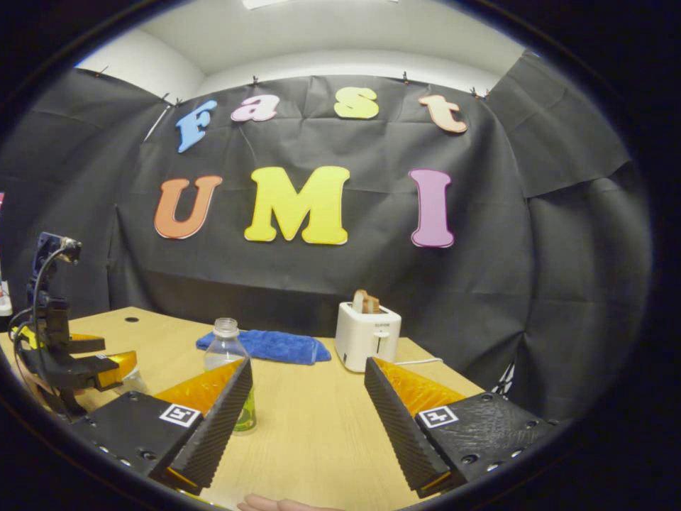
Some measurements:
* **distance camera to the bottle located at (228, 356):** 0.218 m
* **farther from camera (the tabletop located at (311, 419) vs the spot at pixel (147, 233)):** the spot at pixel (147, 233)
* **the spot at pixel (379, 292) distance from lens:** 0.726 m
* **the spot at pixel (482, 330)/the spot at pixel (360, 107) closer to camera:** the spot at pixel (482, 330)
* **the spot at pixel (266, 128) distance from viewpoint:** 0.841 m
